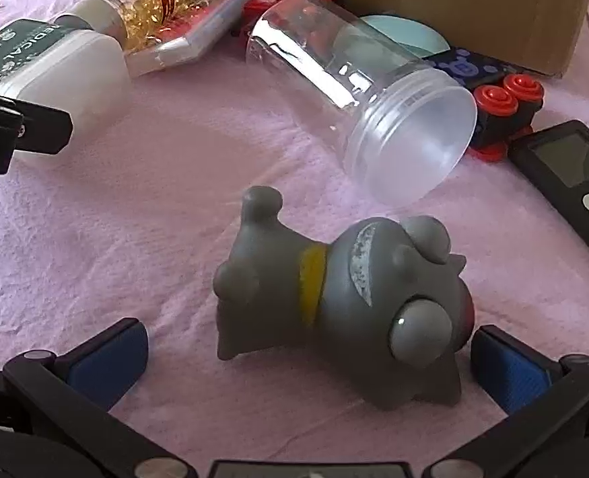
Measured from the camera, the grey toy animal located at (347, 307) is 11.3 cm away.
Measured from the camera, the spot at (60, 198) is 19.6 cm away.
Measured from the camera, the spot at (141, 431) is 13.8 cm away.
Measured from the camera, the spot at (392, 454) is 13.4 cm away.
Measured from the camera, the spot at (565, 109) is 23.0 cm away.
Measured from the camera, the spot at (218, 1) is 23.6 cm away.
